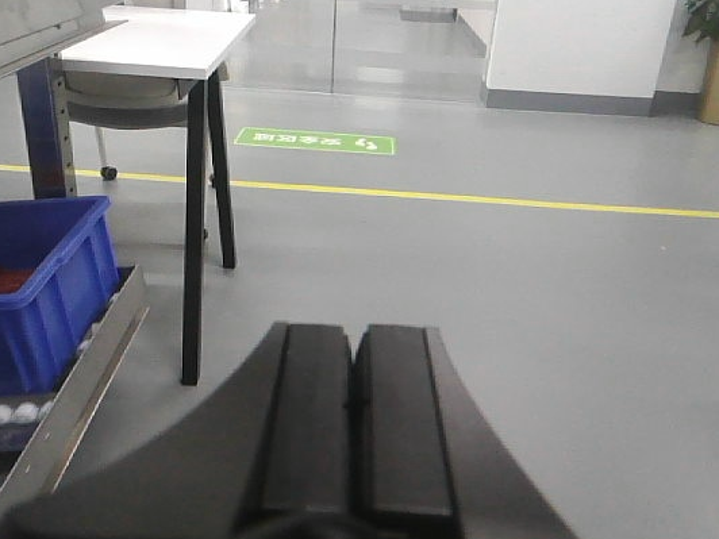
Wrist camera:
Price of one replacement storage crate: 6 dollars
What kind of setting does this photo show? It shows an indoor work area with a smooth grey floor.
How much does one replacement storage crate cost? One replacement storage crate costs 6 dollars.
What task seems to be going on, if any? No clear task; the gripper is empty
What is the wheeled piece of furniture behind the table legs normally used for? It is a chair, normally used for sitting on.
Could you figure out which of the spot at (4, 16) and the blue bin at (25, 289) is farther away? The blue bin is more distant.
